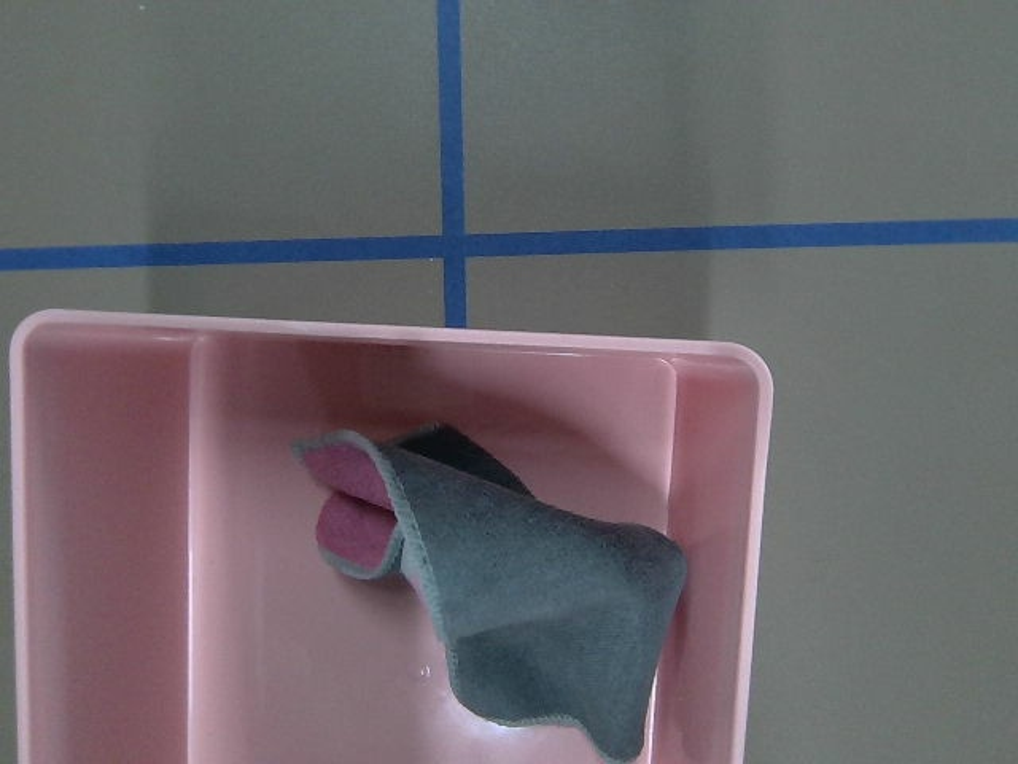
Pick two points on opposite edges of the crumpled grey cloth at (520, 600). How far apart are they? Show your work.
Physical span ≈ 15.9 cm
Edge pixels: (326, 503), (656, 668)
Span in pixels = √((656 - 326)² + (668 - 503)²) = 369 px
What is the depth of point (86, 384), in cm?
26.9
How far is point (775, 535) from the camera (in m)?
0.337
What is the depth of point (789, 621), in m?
0.340
